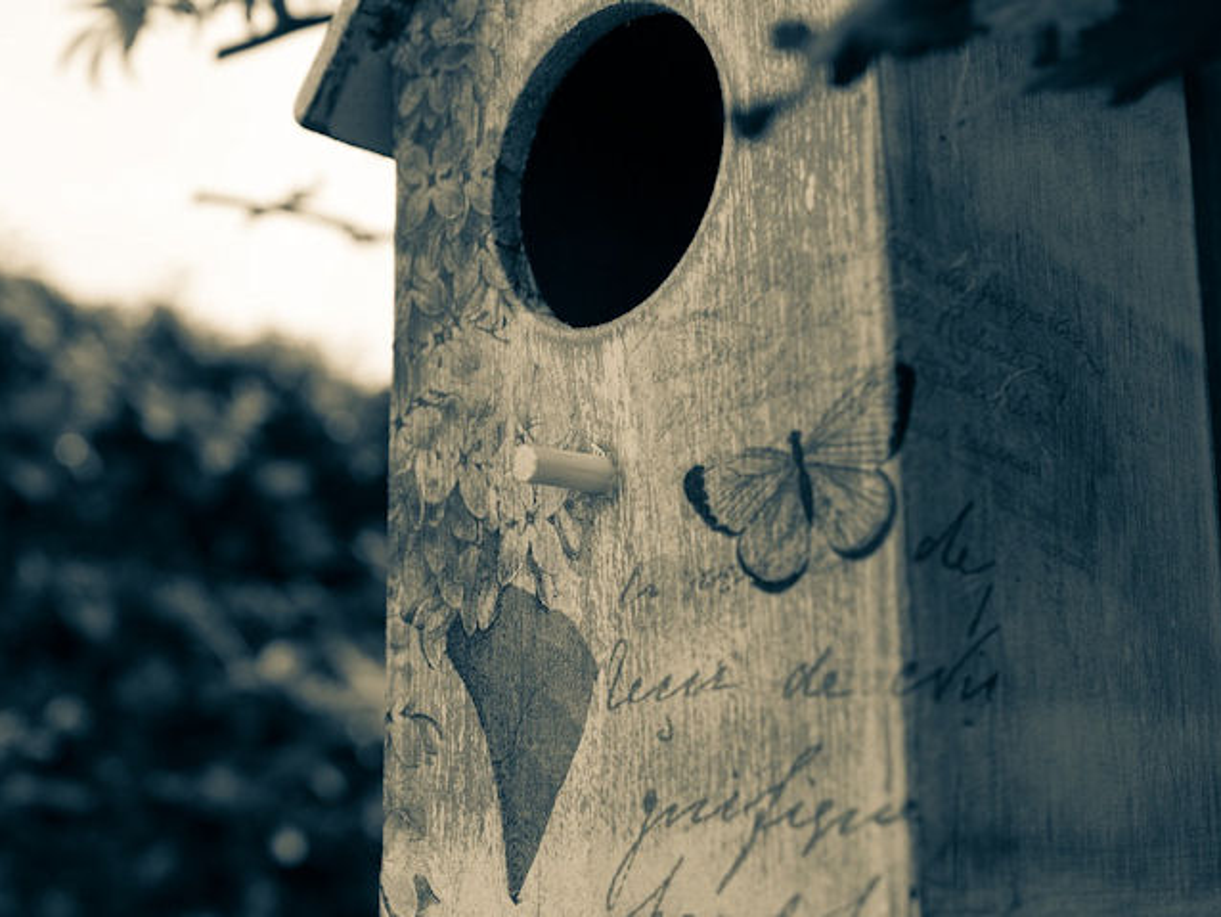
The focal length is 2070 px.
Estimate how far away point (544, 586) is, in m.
0.268
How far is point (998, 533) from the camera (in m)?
0.239
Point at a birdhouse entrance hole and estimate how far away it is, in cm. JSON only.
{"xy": [611, 161], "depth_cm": 32.4}
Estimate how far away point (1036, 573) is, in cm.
24.1
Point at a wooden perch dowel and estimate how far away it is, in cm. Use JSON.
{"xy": [565, 469], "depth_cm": 25.3}
